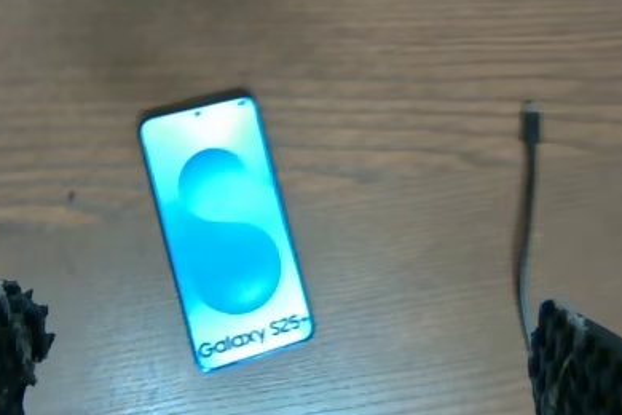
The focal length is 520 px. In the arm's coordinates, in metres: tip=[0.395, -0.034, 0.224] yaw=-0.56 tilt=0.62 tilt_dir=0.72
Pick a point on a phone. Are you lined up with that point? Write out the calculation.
Phone: pixel (233, 262)
Spot straight below the gripper: (216, 258)
Gap right in the image ≈ 0.011 m
Gap up in the image ≈ -0.003 m
Image right, in the arm's axes = (cos(yaw), sin(yaw)) = (cos(-0.56), sin(-0.56)) = (0.847, -0.531)
Image up, in the arm's axes = (-sin(yaw), cos(yaw)) = (0.531, 0.847)
Move = gap right × image right + gap up × image up = 0.011 × (0.847, -0.531) + (-0.003) × (0.531, 0.847) = (0.008, -0.008) m
Target = tip + move = (0.395, -0.034) + (0.008, -0.008) = (0.403, -0.042) m
Length of the move = √(0.008² + (-0.008)²) = 0.011 m
Lined up (within 0.02 m)? 0.011 < 0.02, so yes
